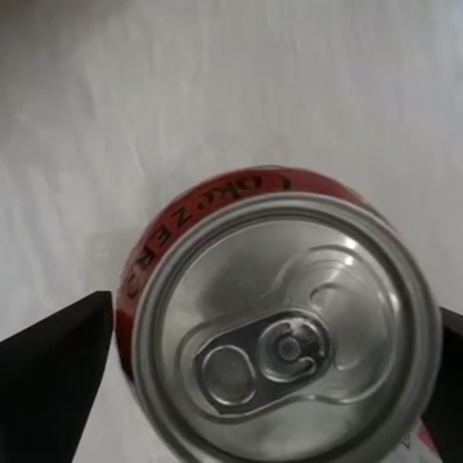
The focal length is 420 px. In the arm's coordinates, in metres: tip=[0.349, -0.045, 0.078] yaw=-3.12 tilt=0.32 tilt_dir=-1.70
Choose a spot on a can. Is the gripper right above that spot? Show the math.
Can: pixel (287, 341)
Where the gripper would land: (245, 307)
Offset right in the picture ≈ 0.003 m
Offset up in the picture ≈ 0.002 m
Picture right, in the arm's axes = (cos(yaw), sin(yaw)) = (cos(-3.12), sin(-3.12)) = (-1.000, -0.022)
Picture up, in the arm's axes = (-sin(yaw), cos(yaw)) = (0.022, -1.000)
Move = offset right * picture right + offset up * picture up = 0.003 * (-1.000, -0.022) + 0.002 * (0.022, -1.000) = (-0.003, -0.002) m
Goal = tip + move = (0.349, -0.045) + (-0.003, -0.002) = (0.346, -0.047) m
Length of the move = sqrt((-0.003)^2 + (-0.002)^2) = 0.004 m
Lined up (within 0.02 m)? 0.004 < 0.02, so yes
